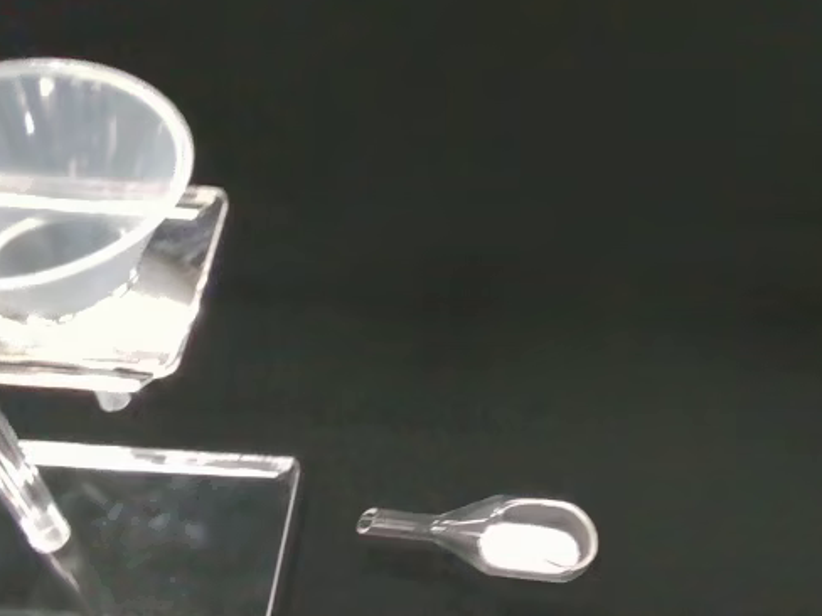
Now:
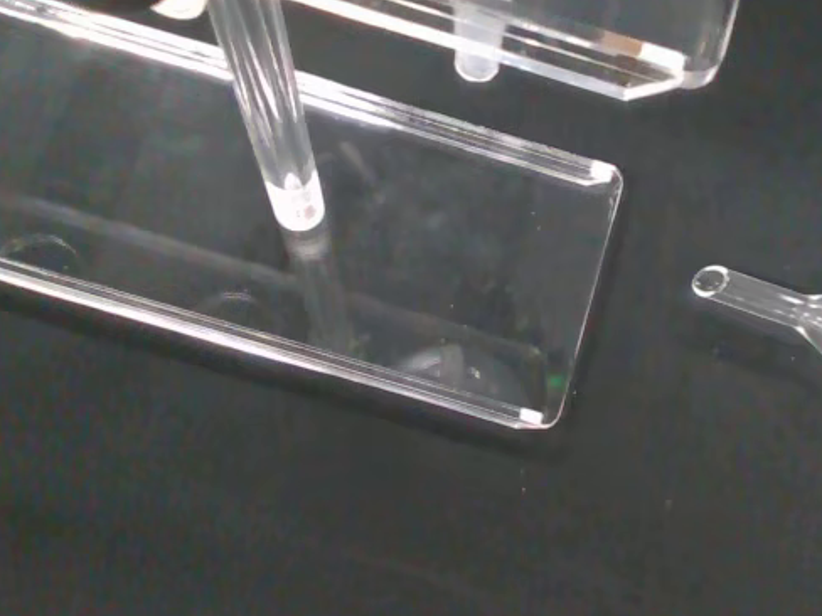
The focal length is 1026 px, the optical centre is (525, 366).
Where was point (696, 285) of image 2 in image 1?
[359, 526]
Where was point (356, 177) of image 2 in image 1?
[95, 505]
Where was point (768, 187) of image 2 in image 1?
[410, 449]
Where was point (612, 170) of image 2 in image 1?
[291, 461]
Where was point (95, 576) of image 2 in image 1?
out of view
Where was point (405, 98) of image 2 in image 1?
[130, 443]
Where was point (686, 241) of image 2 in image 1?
[353, 498]
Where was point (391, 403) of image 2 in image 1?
out of view
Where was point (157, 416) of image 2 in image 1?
out of view
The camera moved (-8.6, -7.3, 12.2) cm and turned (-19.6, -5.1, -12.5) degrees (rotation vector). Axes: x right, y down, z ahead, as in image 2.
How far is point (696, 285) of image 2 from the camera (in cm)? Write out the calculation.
Match in image 1: (359, 526)
Lens distortion: small
With the camera's turn undone = (359, 526) rotated by (19.6, 5.1, 12.5) degrees = (458, 144)
Disparity in x = 458 - 696 = -238 px
Pixels from centre = 458 - 525 = -67 px
Depth = (focal length * move right - pixels from centre * move ahead) / disparity = (1026 * (-8.6) - (-67) * 12.2) / (-238) = (-8823.6 - (-817.4)) / (-238) = -8006.2 / (-238) = 33.6 cm
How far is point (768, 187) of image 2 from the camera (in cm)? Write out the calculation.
Match in image 1: (410, 449)
Lens distortion: small
With the camera's turn undone = (410, 449) rotated by (19.6, 5.1, 12.5) degrees = (523, 77)
Disparity in x = 523 - 768 = -245 px
Pixels from centre = 523 - 525 = -2 px
Depth = (focal length * move right - pixels from centre * move ahead) / disparity = (1026 * (-8.6) - (-2) * 12.2) / (-245) = (-8823.6 - (-24.4)) / (-245) = -8799.2 / (-245) = 35.9 cm
